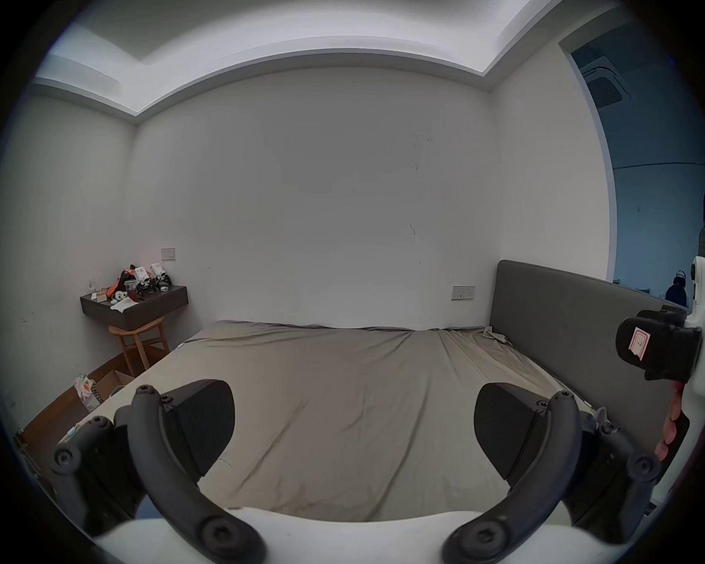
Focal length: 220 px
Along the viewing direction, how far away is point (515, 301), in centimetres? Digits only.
105.9
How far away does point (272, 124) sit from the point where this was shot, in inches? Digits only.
43.5
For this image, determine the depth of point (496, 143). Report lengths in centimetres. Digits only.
111.1
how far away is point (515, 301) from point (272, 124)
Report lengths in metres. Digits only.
1.907
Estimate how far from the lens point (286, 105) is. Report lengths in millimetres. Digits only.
1075
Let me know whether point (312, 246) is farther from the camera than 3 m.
No
